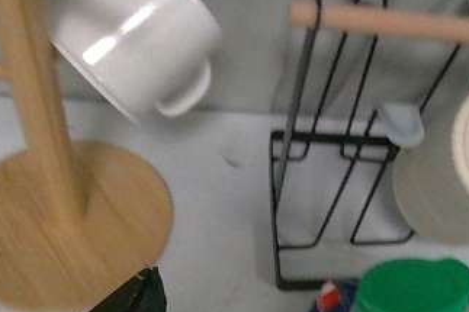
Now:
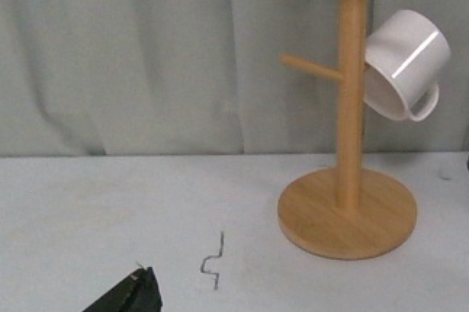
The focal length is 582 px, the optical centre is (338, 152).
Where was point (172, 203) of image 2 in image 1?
out of view
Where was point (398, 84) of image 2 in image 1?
[111, 90]
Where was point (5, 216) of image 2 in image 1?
out of view
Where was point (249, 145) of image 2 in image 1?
out of view
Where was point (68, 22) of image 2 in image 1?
out of view
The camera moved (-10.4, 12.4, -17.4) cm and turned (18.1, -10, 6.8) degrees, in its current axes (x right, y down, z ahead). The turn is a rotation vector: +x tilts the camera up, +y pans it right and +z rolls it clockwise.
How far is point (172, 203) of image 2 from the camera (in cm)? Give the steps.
In image 1: out of view, so can't triangulate
Depth ~ 55.0 cm
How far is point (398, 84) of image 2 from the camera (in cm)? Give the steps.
In image 1: (111, 90)
Lens distortion: small
With the camera's turn undone = (111, 90) rotated by (-18.1, 10, -6.8) degrees = (224, 295)
Shift in y = 295 - 84 = 211 px
Pixels from centre = 295 - 152 = 143 px
Depth = (focal length * move down - pixels from centre * move ahead) / shift = (582 * 12.4 - 143 * (-17.4)) / 211 = (7216.8 - (-2488.2)) / 211 = 9705 / 211 = 46.0 cm
